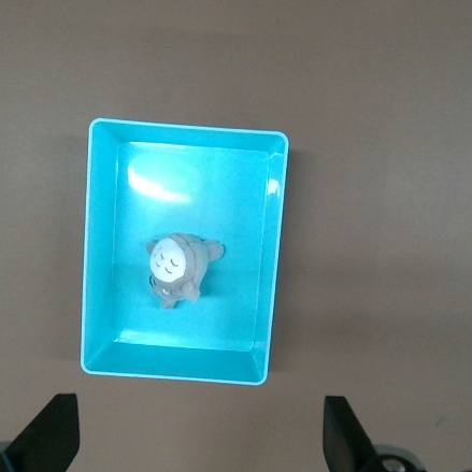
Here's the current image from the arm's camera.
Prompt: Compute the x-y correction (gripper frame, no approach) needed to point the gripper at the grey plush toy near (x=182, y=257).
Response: Move 48 mm left and 35 mm up.

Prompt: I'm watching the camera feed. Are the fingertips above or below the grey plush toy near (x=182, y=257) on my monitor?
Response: In the camera image, the fingertips are below the grey plush toy near (x=182, y=257).

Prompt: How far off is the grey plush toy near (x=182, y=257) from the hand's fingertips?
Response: Something like 387 mm.

